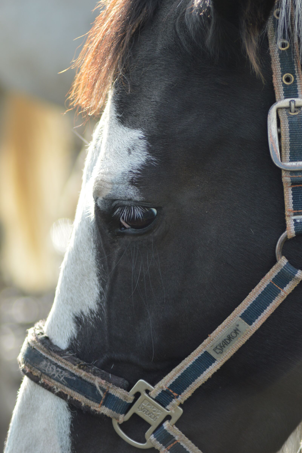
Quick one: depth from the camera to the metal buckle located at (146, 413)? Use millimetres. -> 638 mm
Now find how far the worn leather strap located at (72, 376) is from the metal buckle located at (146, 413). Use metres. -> 0.084 m
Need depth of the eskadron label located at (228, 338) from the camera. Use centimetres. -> 62.0 cm
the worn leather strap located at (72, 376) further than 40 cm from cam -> yes
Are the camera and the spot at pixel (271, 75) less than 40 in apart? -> yes
